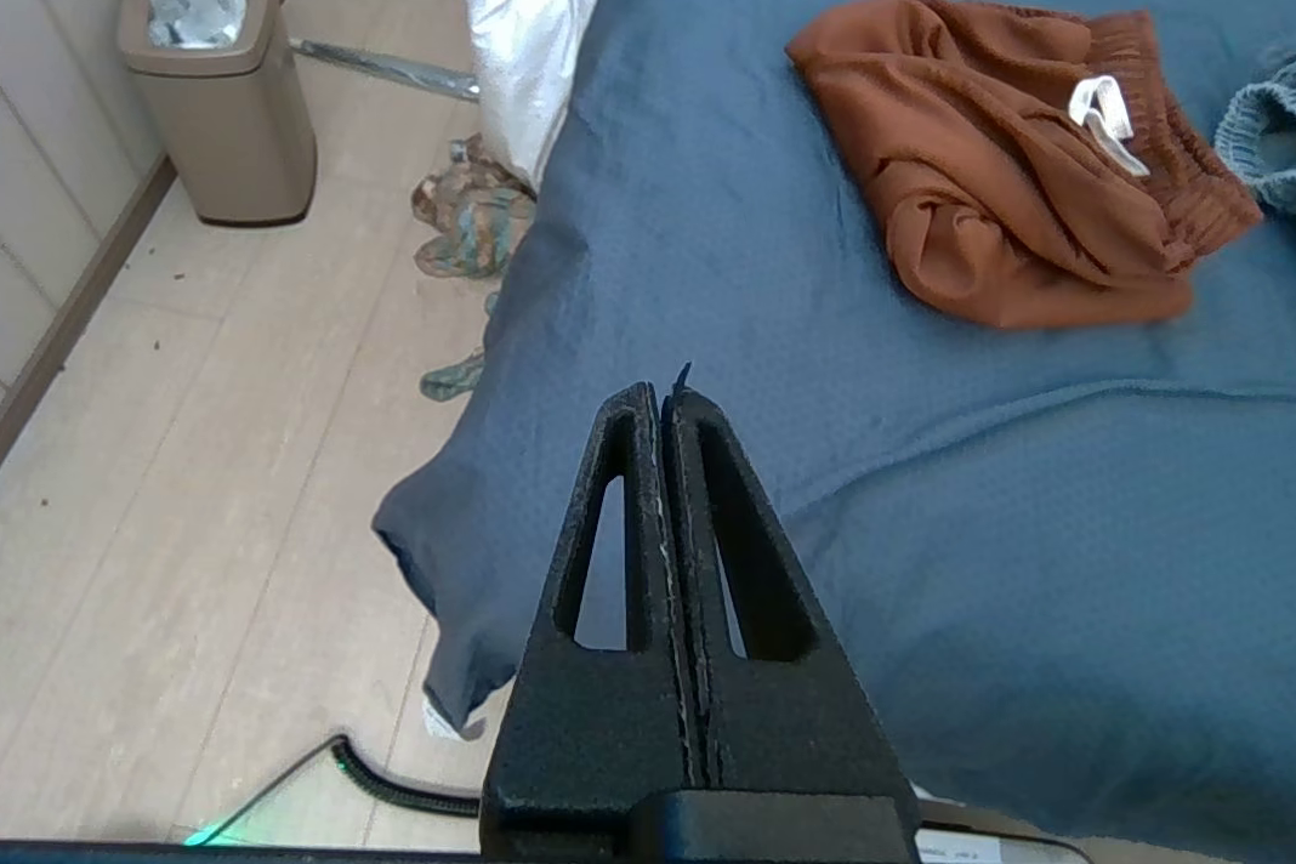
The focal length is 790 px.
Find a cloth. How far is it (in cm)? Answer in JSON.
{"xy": [994, 267], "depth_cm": 40.8}
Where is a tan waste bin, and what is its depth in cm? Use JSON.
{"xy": [223, 95], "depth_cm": 89.4}
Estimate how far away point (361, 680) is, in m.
0.87
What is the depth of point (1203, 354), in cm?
40.9
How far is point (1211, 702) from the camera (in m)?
0.35
